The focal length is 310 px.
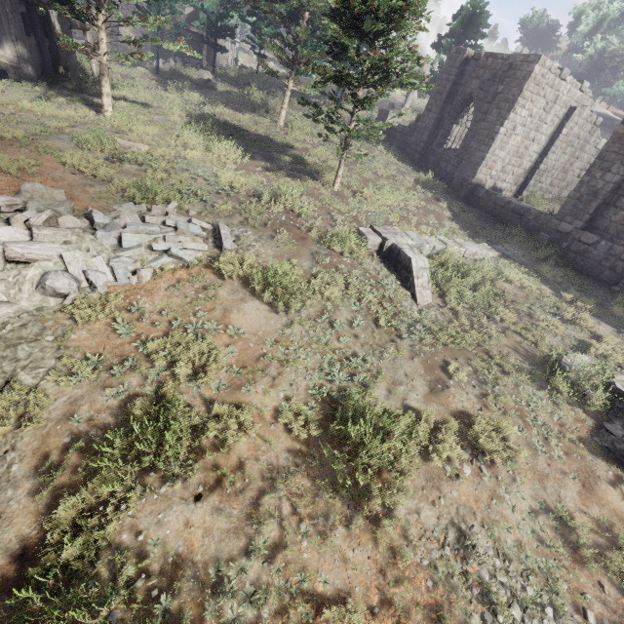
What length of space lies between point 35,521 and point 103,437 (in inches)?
45.2

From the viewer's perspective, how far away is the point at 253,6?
56.5 feet

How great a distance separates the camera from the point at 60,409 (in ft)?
16.1

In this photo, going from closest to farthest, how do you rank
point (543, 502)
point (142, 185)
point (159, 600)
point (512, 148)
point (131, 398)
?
point (159, 600) < point (131, 398) < point (543, 502) < point (142, 185) < point (512, 148)

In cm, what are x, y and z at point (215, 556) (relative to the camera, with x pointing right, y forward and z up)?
(-129, 419, -328)

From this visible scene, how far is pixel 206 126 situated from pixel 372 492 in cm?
1641

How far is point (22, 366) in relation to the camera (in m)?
5.21

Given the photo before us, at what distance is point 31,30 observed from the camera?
16141mm

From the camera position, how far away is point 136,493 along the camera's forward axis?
418 centimetres

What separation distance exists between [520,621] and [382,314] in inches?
243

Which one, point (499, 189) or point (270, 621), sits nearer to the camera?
point (270, 621)

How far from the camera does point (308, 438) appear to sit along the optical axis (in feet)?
18.7

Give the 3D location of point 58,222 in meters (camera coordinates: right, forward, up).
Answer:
(-5.85, 7.21, 2.06)

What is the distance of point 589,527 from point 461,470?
2.24 metres

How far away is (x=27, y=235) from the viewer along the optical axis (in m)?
6.62

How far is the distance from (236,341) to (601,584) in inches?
289

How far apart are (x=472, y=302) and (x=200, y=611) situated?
10.0m

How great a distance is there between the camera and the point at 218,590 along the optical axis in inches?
154

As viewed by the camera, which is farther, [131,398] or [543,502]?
[543,502]

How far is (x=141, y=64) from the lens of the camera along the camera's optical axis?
27734 millimetres

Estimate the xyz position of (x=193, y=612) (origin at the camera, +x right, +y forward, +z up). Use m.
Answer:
(-1.39, 3.66, -3.52)

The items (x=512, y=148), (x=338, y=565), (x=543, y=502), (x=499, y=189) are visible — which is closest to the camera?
(x=338, y=565)

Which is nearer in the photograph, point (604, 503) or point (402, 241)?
point (604, 503)
